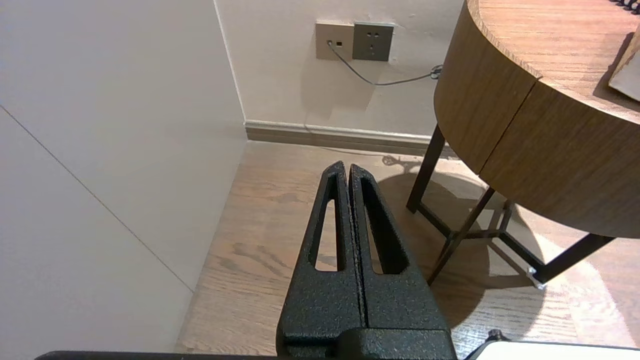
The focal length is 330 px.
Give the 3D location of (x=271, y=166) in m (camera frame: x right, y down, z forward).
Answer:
(-0.160, -0.053, 1.079)

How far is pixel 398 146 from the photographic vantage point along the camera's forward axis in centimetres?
104.1

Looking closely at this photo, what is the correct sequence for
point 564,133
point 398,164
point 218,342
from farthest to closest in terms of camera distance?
1. point 398,164
2. point 218,342
3. point 564,133

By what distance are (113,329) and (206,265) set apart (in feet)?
1.007

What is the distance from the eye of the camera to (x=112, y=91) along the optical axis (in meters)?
0.520

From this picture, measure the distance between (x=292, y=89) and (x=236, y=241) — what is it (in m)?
0.461

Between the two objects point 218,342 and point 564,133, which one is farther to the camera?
point 218,342

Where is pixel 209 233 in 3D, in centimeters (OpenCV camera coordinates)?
(-31.2, 14.2, 92.0)

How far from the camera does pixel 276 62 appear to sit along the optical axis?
86.8 cm

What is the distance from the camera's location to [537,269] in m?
0.775

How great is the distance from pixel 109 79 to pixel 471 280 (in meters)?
0.872

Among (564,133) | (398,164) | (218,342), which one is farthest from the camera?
(398,164)

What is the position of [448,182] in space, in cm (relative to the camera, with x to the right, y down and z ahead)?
(39.4, -0.2, 100.1)

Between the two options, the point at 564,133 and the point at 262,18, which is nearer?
the point at 564,133

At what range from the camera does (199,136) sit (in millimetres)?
809

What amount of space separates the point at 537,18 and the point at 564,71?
0.089 meters

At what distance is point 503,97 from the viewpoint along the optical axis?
35.3 centimetres

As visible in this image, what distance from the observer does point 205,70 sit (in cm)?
78.0

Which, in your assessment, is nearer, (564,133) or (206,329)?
(564,133)

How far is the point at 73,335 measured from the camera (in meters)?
0.498

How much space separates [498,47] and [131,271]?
68.8 centimetres

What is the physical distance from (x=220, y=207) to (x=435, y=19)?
746 mm

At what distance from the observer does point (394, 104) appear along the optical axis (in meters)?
0.923
